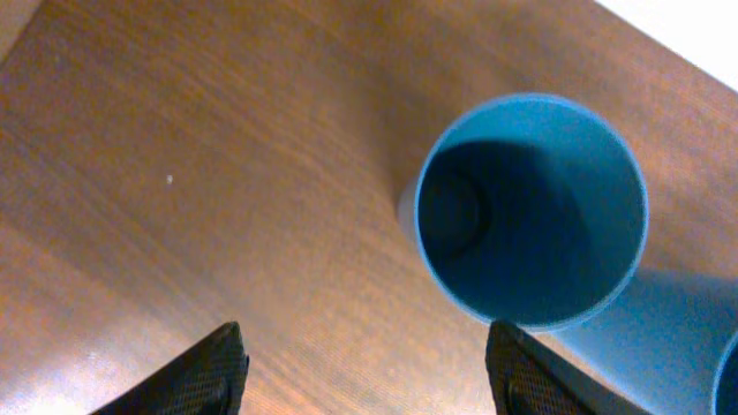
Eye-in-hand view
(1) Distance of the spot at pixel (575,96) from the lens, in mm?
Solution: Around 315 millimeters.
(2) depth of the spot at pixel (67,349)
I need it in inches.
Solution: Around 12.0 inches.
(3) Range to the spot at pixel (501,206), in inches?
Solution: Around 11.4 inches.
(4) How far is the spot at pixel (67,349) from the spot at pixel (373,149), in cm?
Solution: Around 30.1 centimeters.
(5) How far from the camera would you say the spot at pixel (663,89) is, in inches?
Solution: Around 12.5 inches.
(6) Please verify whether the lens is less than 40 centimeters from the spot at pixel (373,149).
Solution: Yes.
